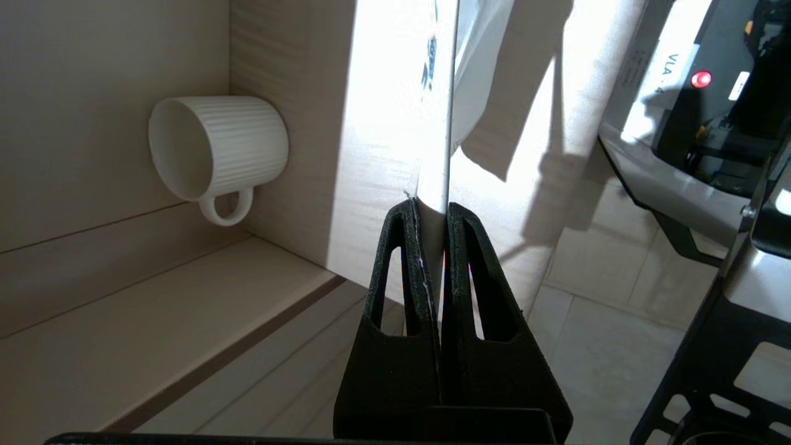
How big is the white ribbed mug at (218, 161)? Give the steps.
Actual size: about 12.0 cm
Endpoints: (218, 96), (218, 225)
Size in pixels = 225 - 96 = 129 px
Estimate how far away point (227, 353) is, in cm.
31.1
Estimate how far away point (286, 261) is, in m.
0.42
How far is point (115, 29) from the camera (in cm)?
31.8
